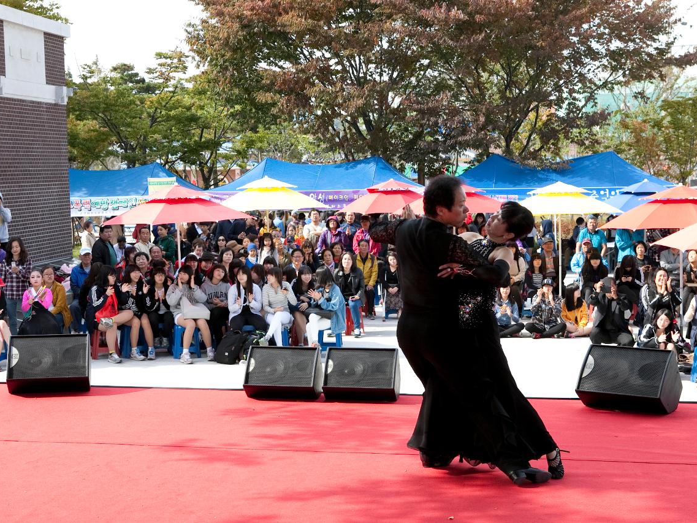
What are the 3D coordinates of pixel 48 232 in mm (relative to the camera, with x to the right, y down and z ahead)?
(-6038, -593, 17320)

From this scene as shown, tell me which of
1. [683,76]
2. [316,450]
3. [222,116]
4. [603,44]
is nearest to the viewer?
[316,450]

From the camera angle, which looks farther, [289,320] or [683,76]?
[683,76]

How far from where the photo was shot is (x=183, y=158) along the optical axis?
33878 mm

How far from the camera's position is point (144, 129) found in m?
32.7

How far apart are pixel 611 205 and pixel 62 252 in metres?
11.9

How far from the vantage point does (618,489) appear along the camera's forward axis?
5.09 m

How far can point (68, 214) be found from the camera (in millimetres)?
18119

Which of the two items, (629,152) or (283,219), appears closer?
(283,219)

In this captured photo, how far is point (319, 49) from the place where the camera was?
26.8 meters

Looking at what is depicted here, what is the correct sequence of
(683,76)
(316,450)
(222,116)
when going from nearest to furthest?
1. (316,450)
2. (222,116)
3. (683,76)

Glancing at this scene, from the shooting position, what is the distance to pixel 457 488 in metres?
5.06

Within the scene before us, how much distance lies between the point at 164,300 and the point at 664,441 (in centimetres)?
682

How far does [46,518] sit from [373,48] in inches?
882

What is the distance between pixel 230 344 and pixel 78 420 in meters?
3.39

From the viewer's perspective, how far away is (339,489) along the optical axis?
5.20 metres

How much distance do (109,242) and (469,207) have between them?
6.27 meters

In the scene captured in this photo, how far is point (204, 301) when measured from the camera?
36.0ft

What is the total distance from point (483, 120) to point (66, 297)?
16912 millimetres

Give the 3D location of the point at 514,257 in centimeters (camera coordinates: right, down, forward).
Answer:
(96, -2, 500)

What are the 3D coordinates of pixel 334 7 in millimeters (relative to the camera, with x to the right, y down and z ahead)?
(-415, -7447, 25356)

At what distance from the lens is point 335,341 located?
1159cm

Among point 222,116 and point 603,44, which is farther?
point 222,116
